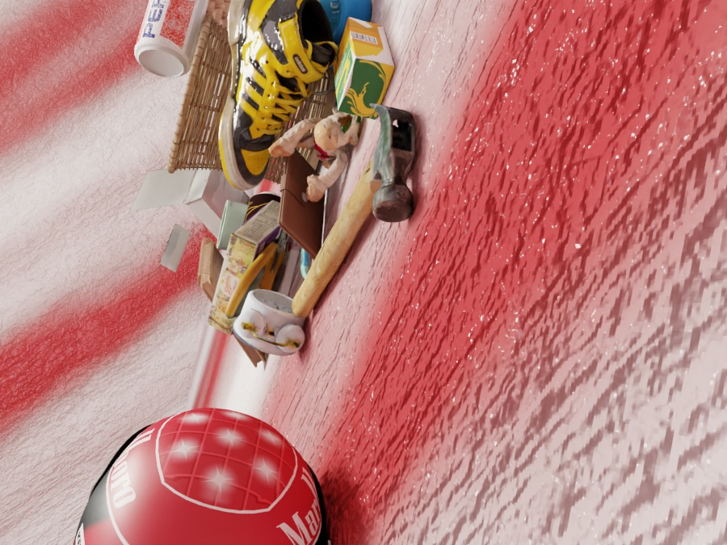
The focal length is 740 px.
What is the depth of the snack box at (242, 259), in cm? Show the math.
Edges: (279, 198), (215, 328)
Actual span: about 20.0 cm
Apparent span = sqrt((279 - 215)^2 + (328 - 198)^2) = 145 px
Distance from the camera = focal length * actual span / apparent span = 740 * 20.0 / 145 = 102.1 cm
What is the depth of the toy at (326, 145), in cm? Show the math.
Edges: (355, 115), (308, 200)
Actual span: about 10.9 cm
Apparent span = sqrt((355 - 308)^2 + (200 - 115)^2) = 97 px
Distance from the camera = focal length * actual span / apparent span = 740 * 10.9 / 97 = 83.2 cm
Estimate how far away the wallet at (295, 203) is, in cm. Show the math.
Edges: (295, 151), (314, 257)
Actual span: about 12.8 cm
Apparent span = sqrt((314 - 295)^2 + (257 - 151)^2) = 108 px
Distance from the camera = focal length * actual span / apparent span = 740 * 12.8 / 108 = 87.7 cm
